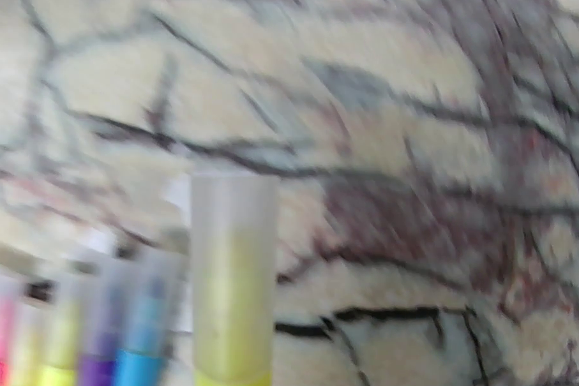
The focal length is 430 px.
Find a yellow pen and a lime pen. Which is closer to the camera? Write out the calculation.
Yellow pen: at (232, 207), depth ≈ 6.9 cm
Lime pen: at (59, 373), depth ≈ 14.3 cm
Compare the depths: 6.9 < 14.3
Closer: yellow pen
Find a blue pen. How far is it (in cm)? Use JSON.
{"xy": [138, 369], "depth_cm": 13.6}
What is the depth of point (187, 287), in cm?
14.7
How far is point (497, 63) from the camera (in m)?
0.128
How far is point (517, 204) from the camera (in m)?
0.126
